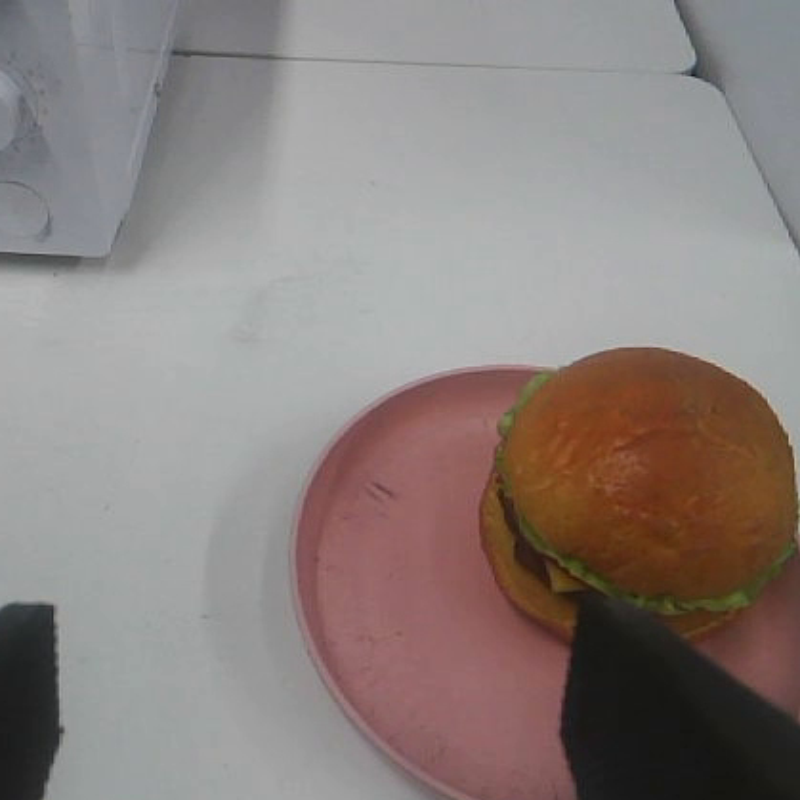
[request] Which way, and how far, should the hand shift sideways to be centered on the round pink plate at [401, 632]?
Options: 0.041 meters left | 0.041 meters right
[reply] 0.041 meters right
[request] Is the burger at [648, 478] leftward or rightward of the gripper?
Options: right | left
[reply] right
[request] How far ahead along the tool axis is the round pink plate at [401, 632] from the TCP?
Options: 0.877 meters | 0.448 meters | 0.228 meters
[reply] 0.228 meters
